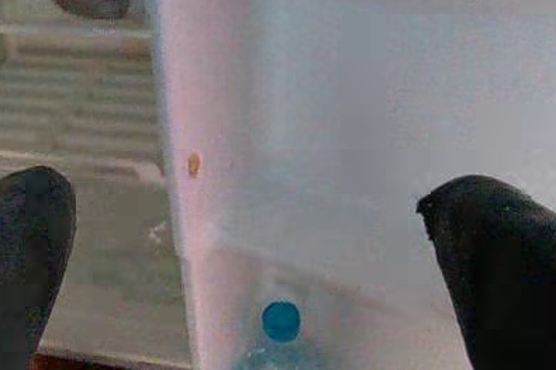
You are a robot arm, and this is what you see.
1. Tell me how wide the blue cap is. Answer in meters. Digits only.
0.029
